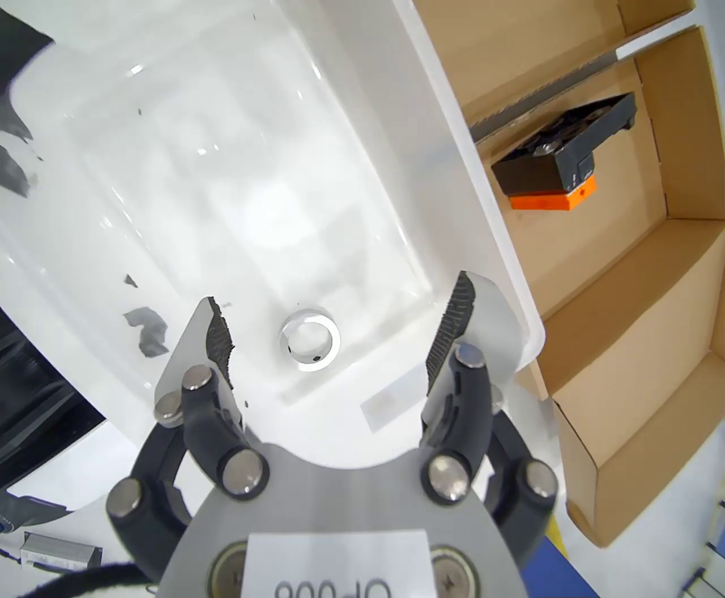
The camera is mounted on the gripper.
(1) The spot at [368, 370] or the spot at [246, 180], which one's closer? Tell me briefly.
Solution: Going with the spot at [246, 180].
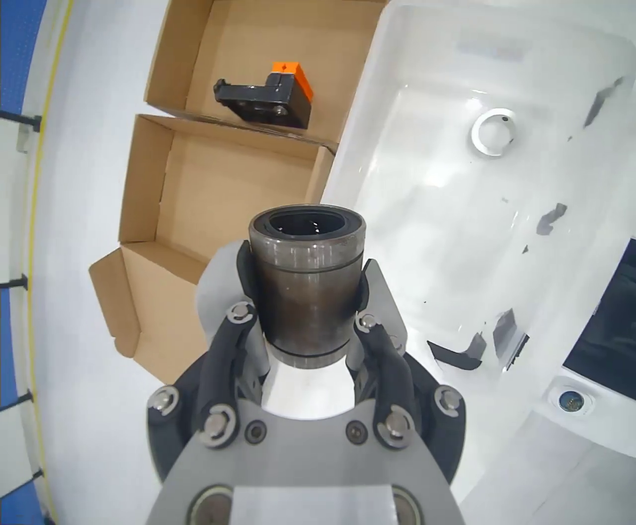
(2) The dark metal cylinder at pixel [306, 279] or the spot at [254, 131], which one's closer? Tell me briefly.
Solution: Going with the dark metal cylinder at pixel [306, 279].
